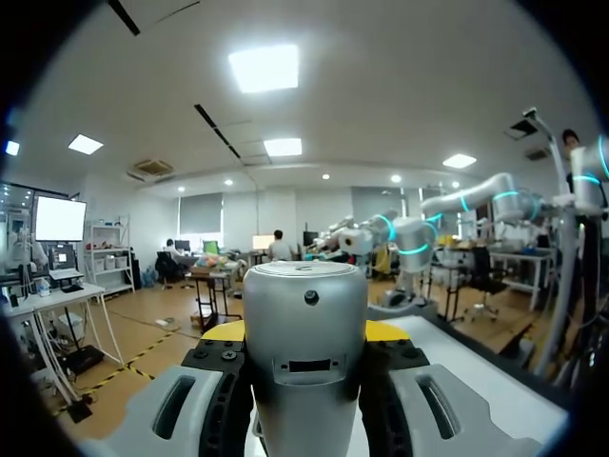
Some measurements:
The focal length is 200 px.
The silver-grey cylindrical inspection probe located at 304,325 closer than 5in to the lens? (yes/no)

yes

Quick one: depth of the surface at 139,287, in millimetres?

3410mm

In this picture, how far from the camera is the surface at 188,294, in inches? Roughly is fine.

137in

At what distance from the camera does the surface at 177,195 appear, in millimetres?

4758mm

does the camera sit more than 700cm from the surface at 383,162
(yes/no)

no

